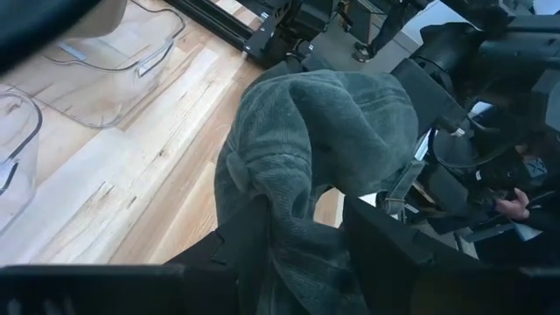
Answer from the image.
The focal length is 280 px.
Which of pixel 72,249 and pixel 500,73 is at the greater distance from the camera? Pixel 72,249
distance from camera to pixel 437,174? 24.3 centimetres
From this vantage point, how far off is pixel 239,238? 7.0 centimetres
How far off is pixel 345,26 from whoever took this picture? 346.9 centimetres
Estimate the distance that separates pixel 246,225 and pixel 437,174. 21.9 centimetres
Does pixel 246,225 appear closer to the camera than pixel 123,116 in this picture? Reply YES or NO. YES
